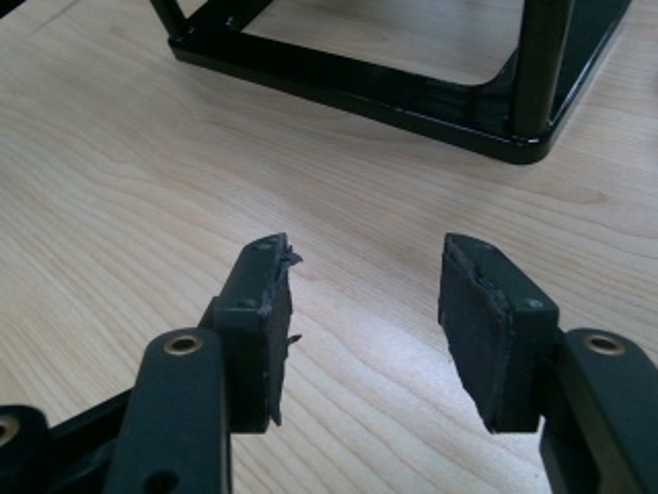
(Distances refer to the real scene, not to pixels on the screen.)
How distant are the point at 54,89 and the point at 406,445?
1.190ft

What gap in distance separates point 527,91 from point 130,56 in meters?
0.299

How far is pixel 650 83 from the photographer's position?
0.699ft

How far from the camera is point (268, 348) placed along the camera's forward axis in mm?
73

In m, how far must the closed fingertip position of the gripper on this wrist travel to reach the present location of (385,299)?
0.078

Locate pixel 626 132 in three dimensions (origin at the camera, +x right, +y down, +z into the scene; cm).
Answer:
(13.5, -5.2, 20.2)

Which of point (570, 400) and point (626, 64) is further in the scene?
point (626, 64)

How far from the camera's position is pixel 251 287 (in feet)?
0.258

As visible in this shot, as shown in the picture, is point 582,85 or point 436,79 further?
point 436,79

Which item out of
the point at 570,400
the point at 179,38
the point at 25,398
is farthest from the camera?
the point at 179,38

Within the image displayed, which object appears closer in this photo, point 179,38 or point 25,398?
point 25,398

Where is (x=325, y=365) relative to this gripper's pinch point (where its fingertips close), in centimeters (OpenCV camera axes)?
(-1.0, 4.1, 6.7)

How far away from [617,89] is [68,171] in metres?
0.317

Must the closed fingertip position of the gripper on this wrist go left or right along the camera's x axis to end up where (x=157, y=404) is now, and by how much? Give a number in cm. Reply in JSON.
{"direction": "left", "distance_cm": 3.1}

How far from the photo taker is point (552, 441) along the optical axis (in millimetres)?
70

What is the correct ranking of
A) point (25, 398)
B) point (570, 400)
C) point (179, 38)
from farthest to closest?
point (179, 38) → point (25, 398) → point (570, 400)

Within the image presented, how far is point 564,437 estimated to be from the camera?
0.068 meters

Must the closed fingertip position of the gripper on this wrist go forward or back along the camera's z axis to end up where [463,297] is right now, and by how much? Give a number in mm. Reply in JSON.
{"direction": "back", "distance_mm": 23}

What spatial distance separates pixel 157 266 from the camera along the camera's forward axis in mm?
227

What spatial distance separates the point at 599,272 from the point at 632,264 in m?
0.012

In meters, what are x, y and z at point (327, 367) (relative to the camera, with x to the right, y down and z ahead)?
(0.000, 0.048, 0.178)

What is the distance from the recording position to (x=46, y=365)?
212 mm

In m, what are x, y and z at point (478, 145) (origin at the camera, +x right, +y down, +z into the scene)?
(0.071, -0.048, 0.212)

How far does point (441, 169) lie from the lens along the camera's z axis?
21.5cm

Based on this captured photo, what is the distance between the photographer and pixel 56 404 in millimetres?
199

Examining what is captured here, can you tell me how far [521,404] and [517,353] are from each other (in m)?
0.010

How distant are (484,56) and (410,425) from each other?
0.201 metres
